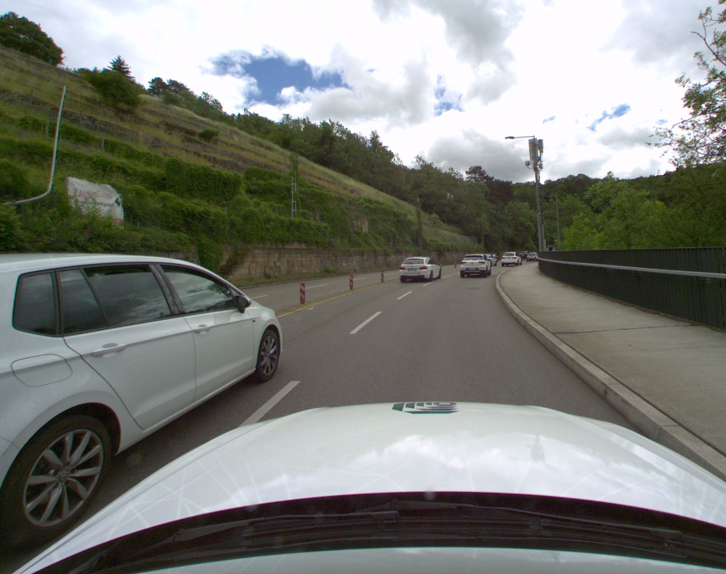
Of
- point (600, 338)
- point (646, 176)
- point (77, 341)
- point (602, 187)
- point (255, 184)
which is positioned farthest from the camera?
point (255, 184)

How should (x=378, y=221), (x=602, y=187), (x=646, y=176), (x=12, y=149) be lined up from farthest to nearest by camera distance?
(x=378, y=221) > (x=12, y=149) > (x=602, y=187) > (x=646, y=176)

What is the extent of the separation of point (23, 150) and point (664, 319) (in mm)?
23064

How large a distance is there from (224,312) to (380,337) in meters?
3.60

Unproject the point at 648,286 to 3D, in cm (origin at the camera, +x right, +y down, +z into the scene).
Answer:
(605, 1, 755)

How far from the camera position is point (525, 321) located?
25.6 ft

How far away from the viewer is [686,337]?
5.15m

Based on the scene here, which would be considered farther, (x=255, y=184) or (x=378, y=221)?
(x=378, y=221)

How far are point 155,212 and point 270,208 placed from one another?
9.05 metres

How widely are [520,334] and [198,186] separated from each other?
21.5 meters

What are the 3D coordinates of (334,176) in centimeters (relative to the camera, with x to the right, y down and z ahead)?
(-367, -1522, 5480)

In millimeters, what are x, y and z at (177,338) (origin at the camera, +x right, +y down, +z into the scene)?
(-1466, 393, 3475)

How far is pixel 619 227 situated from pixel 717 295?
8.04 m

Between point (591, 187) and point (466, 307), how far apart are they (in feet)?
24.1

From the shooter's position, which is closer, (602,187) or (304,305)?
(304,305)

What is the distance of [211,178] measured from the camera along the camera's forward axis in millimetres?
24135

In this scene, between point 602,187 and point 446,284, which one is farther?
point 446,284

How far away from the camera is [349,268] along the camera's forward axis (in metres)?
34.7

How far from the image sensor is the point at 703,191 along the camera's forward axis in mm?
9692

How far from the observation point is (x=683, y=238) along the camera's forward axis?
8.36 metres

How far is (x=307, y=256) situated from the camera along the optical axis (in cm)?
2864

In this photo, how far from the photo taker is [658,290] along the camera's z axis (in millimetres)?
7185

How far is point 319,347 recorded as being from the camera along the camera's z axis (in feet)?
22.6
